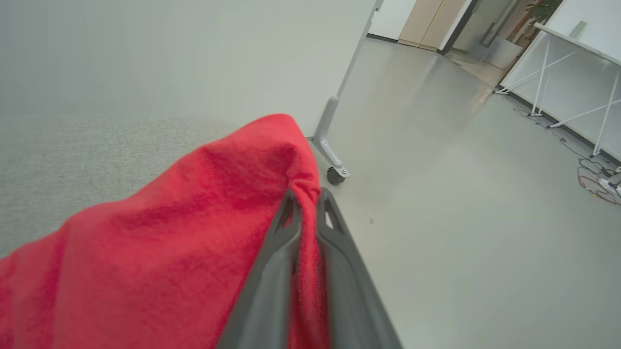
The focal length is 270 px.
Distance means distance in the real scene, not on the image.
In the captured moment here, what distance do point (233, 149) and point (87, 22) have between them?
0.51 metres

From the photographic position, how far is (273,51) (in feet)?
2.05

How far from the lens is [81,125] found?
268 millimetres

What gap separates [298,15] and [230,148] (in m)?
0.60

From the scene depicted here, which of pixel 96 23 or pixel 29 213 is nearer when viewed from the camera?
pixel 29 213

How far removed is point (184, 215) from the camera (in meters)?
0.10

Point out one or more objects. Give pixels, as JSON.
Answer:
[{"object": "garment", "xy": [144, 259]}]

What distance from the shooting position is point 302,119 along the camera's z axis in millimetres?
838

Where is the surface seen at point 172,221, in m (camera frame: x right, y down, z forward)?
(-0.055, 0.019, 0.103)

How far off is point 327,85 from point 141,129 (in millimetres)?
591

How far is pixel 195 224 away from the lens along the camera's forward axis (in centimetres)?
10.4

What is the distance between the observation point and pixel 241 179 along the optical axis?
0.10 meters

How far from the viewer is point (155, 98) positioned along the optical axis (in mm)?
552

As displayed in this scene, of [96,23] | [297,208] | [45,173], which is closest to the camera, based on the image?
[297,208]

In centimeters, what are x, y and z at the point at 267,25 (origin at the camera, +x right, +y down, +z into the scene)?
(-9.6, -32.9, 57.6)

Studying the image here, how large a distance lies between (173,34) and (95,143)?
340 mm

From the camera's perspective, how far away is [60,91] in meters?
0.45

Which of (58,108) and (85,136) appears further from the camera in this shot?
(58,108)
